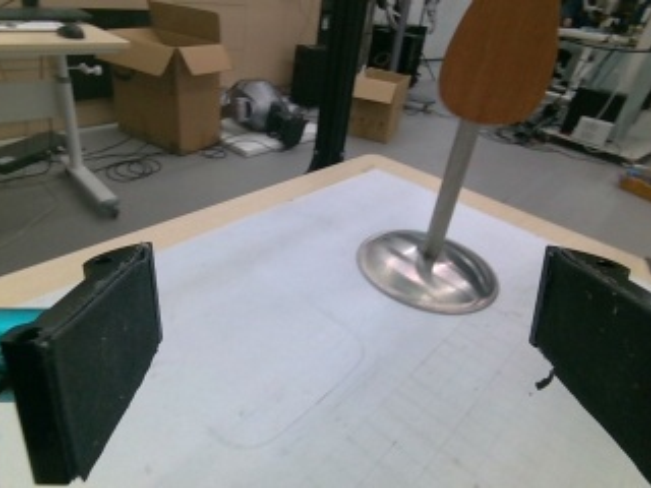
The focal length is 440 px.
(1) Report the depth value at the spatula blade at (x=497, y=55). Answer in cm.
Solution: I'd estimate 31.4 cm.
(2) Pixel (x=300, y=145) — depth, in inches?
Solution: Estimated at 100.4 in.
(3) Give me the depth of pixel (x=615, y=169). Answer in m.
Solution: 2.990 m from the camera.
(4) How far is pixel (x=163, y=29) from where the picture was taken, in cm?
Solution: Its depth is about 225.0 cm.
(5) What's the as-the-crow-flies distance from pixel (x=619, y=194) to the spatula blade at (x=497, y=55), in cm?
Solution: approx 279.2 cm
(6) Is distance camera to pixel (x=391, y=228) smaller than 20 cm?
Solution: No.
